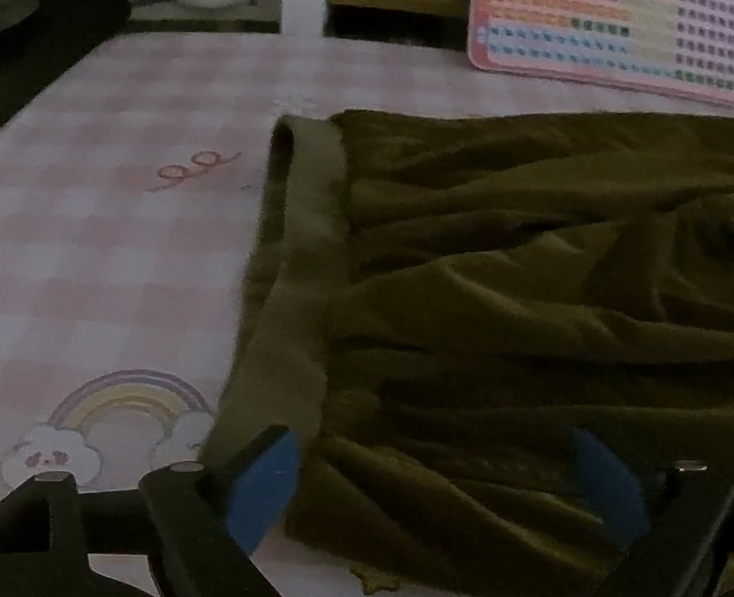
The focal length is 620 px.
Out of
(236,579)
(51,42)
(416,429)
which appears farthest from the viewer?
(51,42)

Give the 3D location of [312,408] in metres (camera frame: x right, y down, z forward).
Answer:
(-0.018, 0.036, 0.203)

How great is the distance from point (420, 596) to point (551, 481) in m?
0.06

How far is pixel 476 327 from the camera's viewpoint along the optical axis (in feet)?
0.74

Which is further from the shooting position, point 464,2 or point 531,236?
point 464,2

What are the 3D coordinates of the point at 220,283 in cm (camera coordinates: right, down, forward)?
(-6.7, -0.7, 27.8)

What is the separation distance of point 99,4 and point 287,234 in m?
0.42

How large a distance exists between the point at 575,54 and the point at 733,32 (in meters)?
0.18

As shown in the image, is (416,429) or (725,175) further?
(725,175)

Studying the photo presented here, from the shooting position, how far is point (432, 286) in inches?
9.08

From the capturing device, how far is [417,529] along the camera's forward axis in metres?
0.18

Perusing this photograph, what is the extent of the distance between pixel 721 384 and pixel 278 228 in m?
0.21

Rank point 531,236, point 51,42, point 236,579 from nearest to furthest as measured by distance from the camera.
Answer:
point 236,579 < point 531,236 < point 51,42

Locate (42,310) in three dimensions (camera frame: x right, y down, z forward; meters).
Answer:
(-0.148, 0.006, 0.256)

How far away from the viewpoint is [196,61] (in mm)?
476

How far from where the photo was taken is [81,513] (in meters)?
0.08

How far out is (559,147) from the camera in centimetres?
35.1

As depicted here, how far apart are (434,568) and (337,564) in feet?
0.10

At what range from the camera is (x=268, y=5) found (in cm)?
58.5

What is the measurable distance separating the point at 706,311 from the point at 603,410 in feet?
0.32

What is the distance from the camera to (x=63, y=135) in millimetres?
375

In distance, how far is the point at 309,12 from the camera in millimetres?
522

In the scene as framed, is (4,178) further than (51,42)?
No
